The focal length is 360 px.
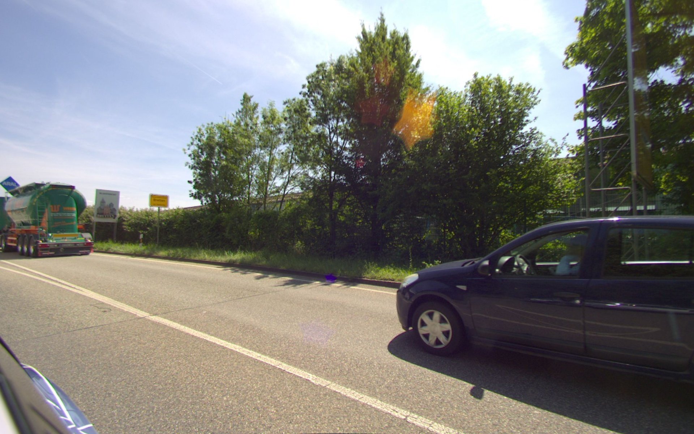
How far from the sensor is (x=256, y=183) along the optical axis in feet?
62.6

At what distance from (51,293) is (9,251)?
737 inches

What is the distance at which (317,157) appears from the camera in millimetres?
16882

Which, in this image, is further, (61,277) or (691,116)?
(61,277)

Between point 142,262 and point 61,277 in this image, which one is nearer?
point 61,277

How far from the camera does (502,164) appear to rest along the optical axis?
11.3 m

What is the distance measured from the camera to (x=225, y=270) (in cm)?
1235

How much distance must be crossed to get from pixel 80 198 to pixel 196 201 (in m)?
5.64

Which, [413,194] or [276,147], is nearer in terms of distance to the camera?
[413,194]

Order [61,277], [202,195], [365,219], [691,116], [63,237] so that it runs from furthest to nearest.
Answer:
[202,195] → [63,237] → [365,219] → [61,277] → [691,116]

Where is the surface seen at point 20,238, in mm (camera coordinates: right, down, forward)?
(-19771, 1360, 22233)

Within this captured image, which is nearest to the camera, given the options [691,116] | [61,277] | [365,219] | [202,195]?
[691,116]

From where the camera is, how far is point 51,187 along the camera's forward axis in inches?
697

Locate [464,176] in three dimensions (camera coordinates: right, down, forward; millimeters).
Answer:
(3781, -1183, 11132)

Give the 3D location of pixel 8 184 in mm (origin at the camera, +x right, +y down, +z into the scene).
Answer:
(-42478, -3888, 46057)

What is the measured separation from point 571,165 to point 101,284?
1340 cm

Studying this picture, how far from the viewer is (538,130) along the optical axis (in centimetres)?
1072

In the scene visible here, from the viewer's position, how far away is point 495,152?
12020 millimetres

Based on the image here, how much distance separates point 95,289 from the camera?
28.7 ft

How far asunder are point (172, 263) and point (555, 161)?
585 inches

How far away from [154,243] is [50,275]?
1190cm

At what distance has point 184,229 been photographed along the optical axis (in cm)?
2167

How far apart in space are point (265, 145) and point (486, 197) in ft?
47.6
